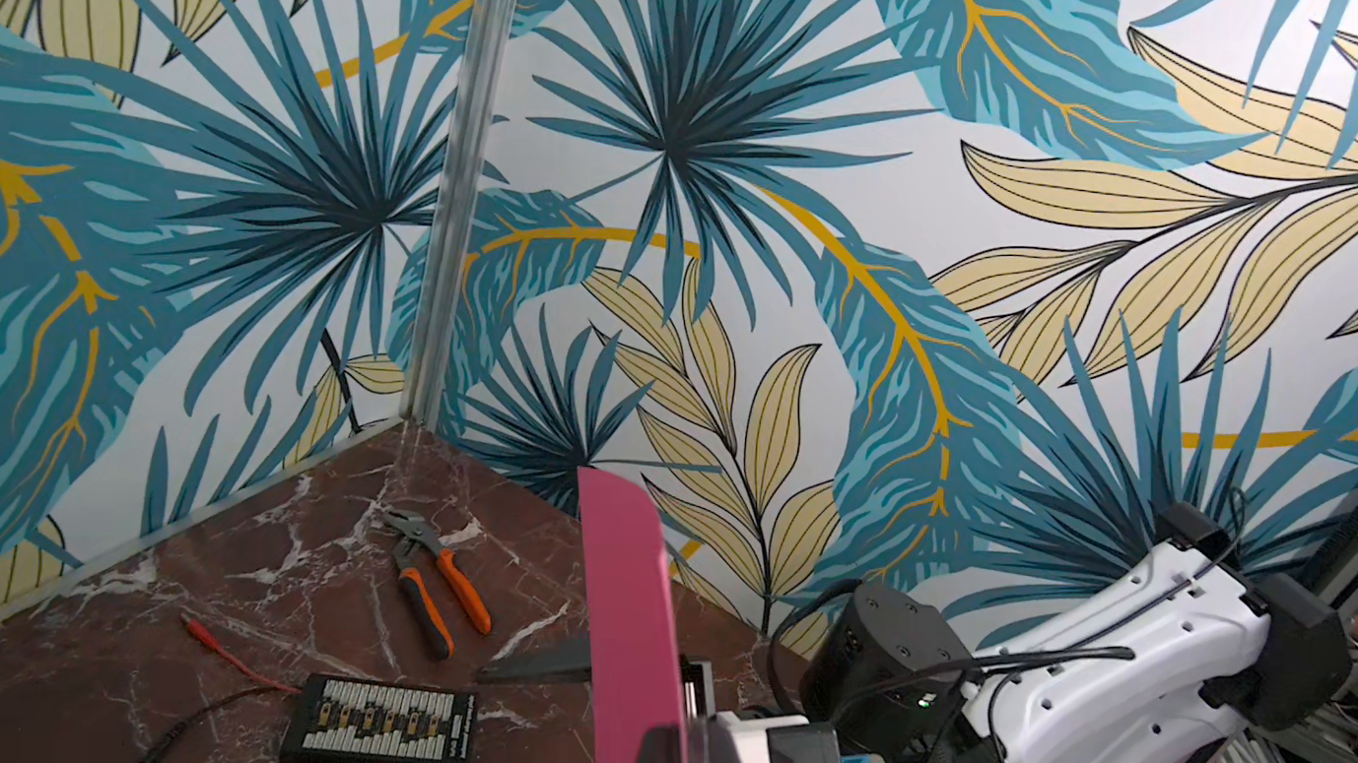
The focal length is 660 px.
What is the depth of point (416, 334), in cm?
93.6
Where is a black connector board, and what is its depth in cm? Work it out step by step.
Pixel: (392, 730)
Opposite edges: (291, 718), (471, 736)
Apparent size = sqrt((471 - 291)^2 + (736 - 718)^2) = 181 px
Physical size: about 14.1 cm
Depth = focal length * physical size / apparent size = 660 * 14.1 / 181 = 51.4 cm
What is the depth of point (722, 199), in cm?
75.5
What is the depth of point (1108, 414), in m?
0.678
